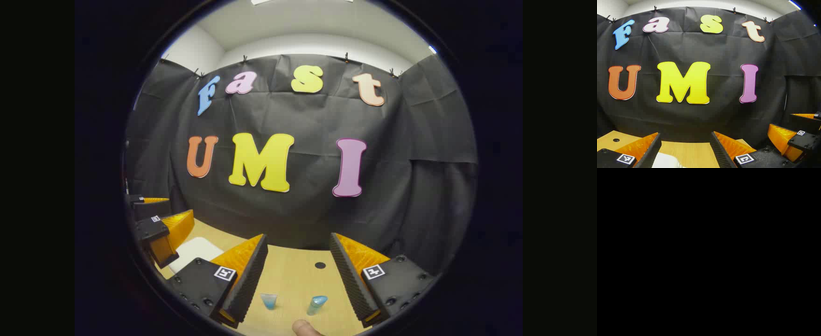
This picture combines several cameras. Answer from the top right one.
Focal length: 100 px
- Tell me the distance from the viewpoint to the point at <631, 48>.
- Its depth is about 0.546 meters.
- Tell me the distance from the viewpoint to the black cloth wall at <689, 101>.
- Its depth is about 0.579 meters.
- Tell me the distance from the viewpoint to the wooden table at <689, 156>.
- Its depth is about 0.441 meters.
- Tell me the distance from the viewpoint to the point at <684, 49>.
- Its depth is about 0.602 meters.
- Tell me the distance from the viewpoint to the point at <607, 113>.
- Its depth is about 0.450 meters.
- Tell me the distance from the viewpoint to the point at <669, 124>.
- Its depth is about 0.559 meters.
